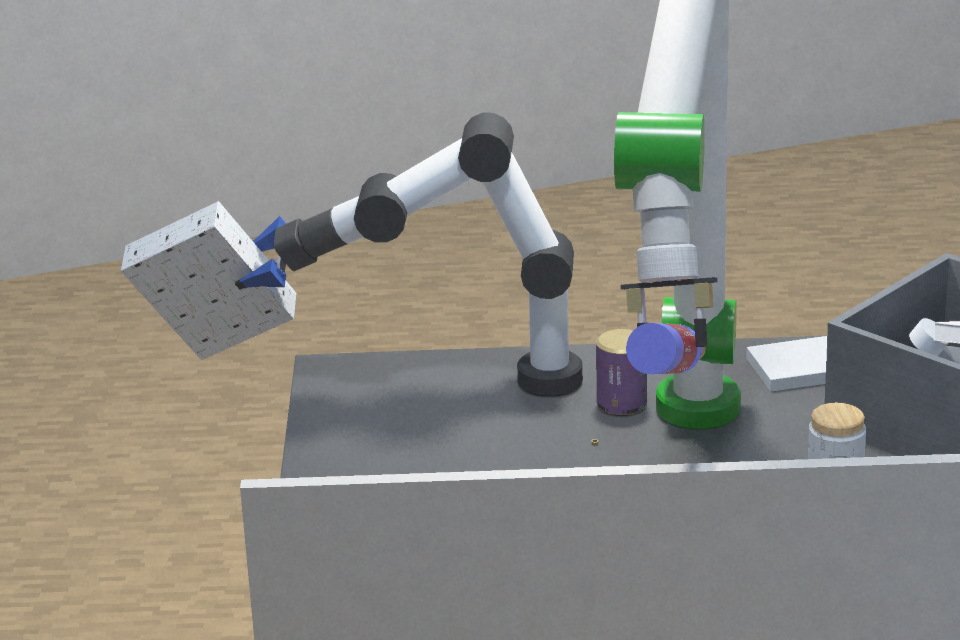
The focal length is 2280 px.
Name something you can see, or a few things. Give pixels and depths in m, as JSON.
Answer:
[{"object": "cap", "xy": [927, 338], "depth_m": 3.271}, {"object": "box", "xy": [204, 281], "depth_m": 3.377}]

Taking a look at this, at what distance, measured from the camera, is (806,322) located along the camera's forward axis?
5.183m

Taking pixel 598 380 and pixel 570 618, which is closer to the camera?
pixel 570 618

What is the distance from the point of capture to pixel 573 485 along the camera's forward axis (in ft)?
9.176

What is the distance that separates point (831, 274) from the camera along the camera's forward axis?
540.1 centimetres

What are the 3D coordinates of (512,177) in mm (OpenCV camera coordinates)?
(47, -205, 3276)

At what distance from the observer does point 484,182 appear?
328.6cm

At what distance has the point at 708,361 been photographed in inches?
129.05

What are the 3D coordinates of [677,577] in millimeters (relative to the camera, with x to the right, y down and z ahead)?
(248, 323, 2860)

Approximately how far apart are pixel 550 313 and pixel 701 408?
26.6 centimetres

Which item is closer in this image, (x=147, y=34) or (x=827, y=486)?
(x=827, y=486)

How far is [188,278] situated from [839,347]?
3.141 feet

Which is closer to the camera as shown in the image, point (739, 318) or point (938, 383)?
point (938, 383)

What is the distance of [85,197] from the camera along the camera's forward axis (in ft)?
18.070

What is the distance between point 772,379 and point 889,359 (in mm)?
262

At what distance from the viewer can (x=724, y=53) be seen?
3058mm

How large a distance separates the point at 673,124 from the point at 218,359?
2.536 meters

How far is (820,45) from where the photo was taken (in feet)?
19.710
